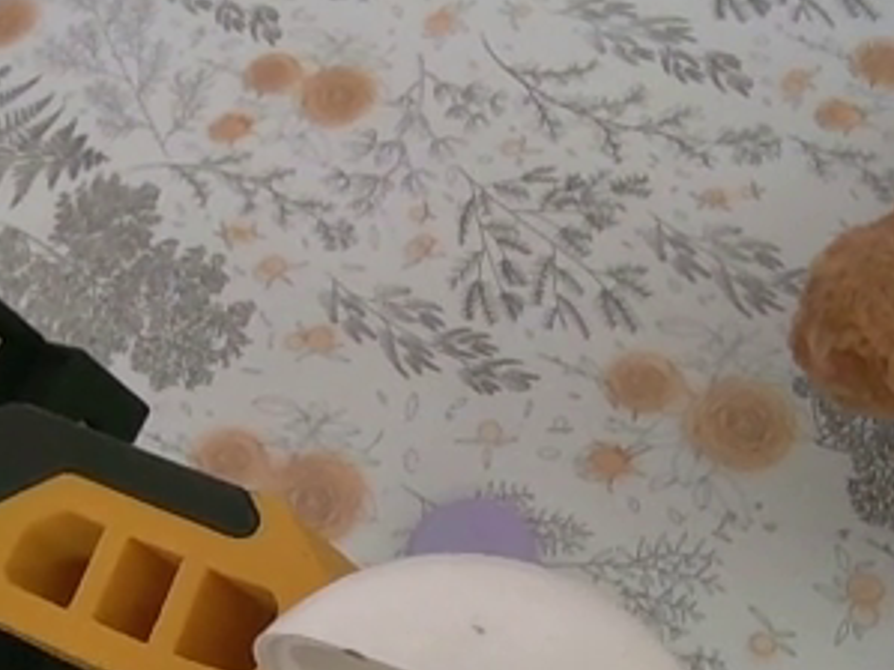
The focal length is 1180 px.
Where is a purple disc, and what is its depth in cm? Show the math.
Position in the image: (467, 527)
Endpoints: (420, 526), (534, 532)
Apparent size = sqrt((534 - 420)**2 + (532 - 526)**2) = 114 px
Physical size ~ 4.3 cm
Depth = focal length * physical size / apparent size = 1180 * 4.3 / 114 = 44.5 cm
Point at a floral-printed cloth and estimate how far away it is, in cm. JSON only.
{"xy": [432, 127], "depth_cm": 56.7}
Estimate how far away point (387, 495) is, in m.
0.476
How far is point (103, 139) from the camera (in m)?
0.607
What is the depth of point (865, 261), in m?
0.370
